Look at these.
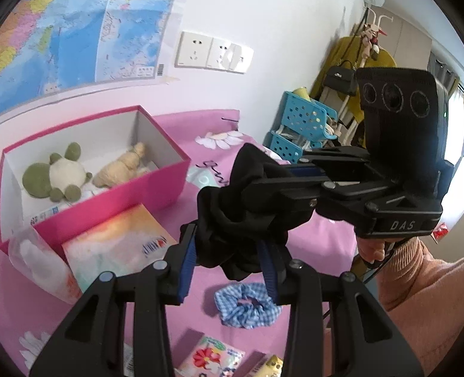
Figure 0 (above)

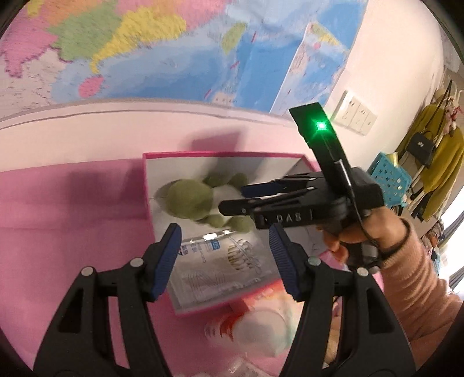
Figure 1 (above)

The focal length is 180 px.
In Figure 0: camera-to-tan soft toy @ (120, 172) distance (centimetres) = 24.0
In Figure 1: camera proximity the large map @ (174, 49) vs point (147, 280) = point (147, 280)
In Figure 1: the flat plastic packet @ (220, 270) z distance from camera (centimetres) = 20.3
